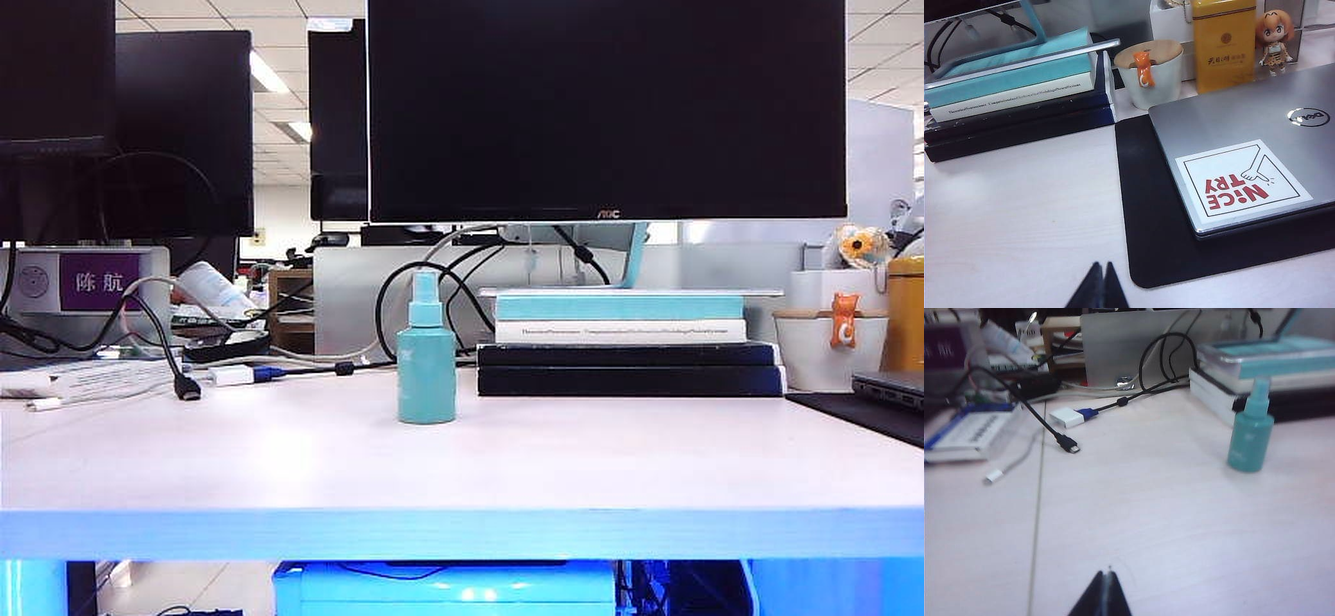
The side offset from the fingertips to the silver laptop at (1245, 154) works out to 0.116 metres right.
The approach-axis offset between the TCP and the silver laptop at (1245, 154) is 0.186 metres.
